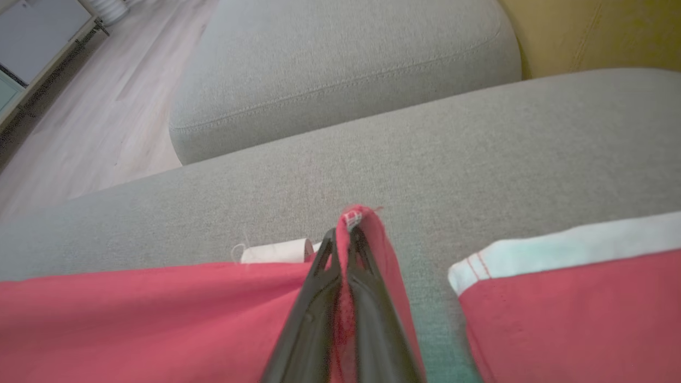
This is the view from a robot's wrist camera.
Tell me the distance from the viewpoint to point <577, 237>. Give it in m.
The camera is separated from point <577, 237> by 0.109m.

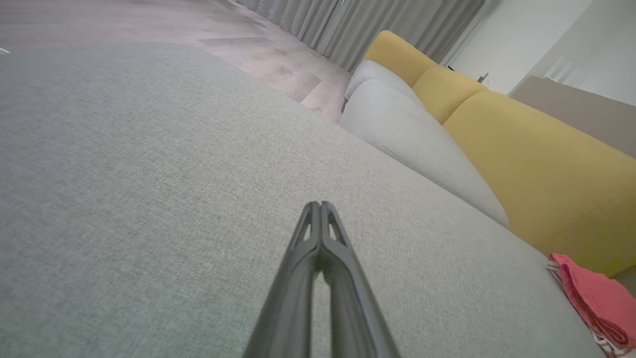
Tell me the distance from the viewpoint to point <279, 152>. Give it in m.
The camera is separated from point <279, 152> by 0.267m.

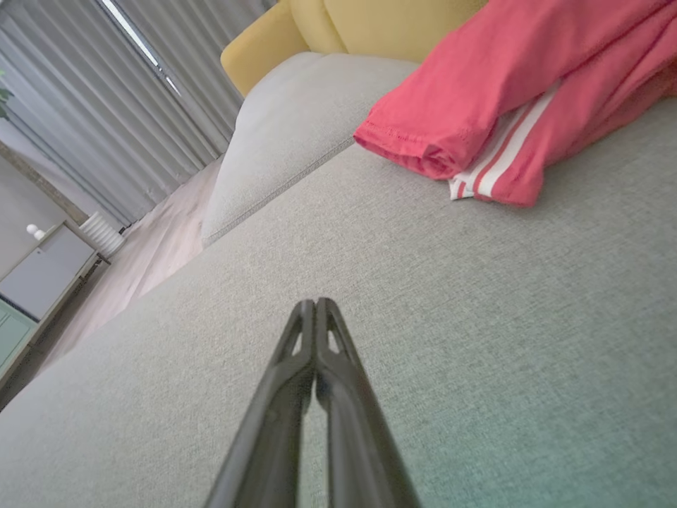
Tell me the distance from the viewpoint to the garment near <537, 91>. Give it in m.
The camera is separated from the garment near <537, 91> by 0.208m.

